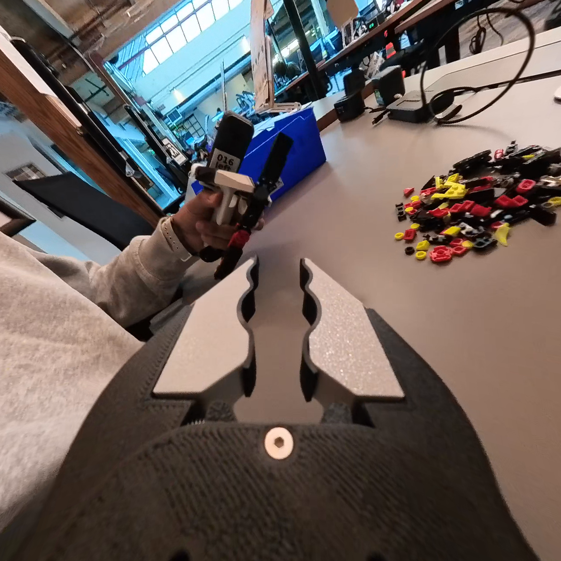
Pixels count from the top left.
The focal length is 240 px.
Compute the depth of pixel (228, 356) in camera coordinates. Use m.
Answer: 0.073 m
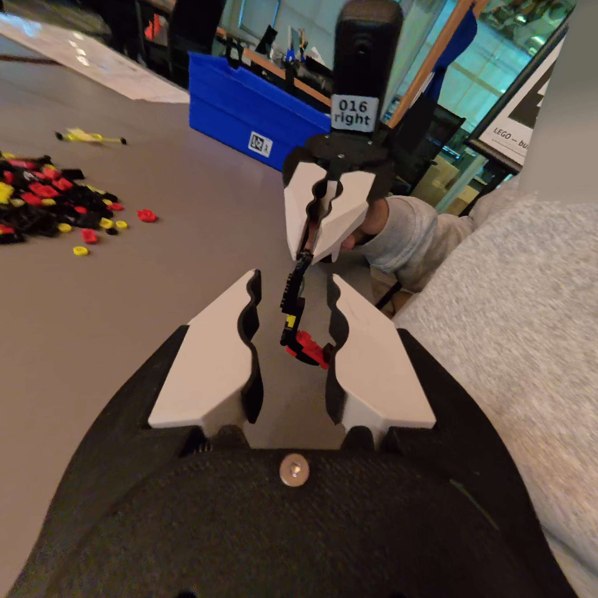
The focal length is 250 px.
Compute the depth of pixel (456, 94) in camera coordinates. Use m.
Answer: 4.630 m
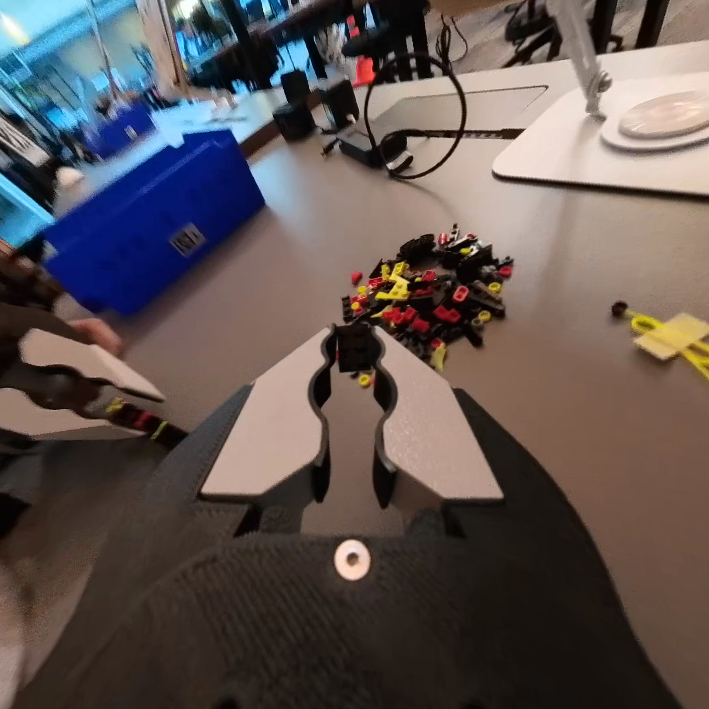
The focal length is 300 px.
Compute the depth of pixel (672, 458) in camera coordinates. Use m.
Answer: 0.132 m
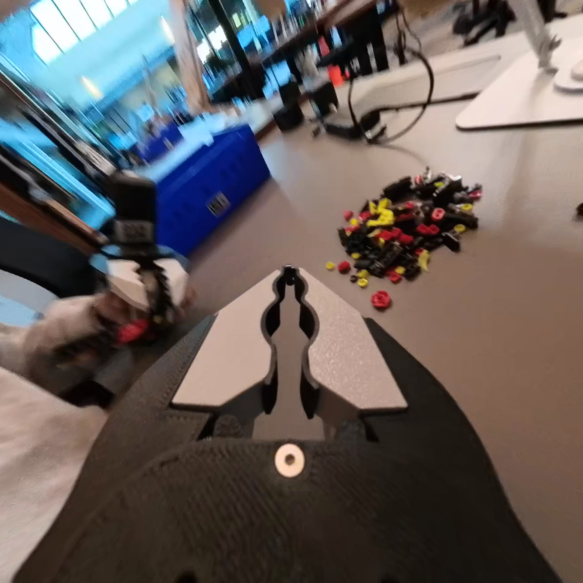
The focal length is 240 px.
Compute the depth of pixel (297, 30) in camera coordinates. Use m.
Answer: 1.898 m
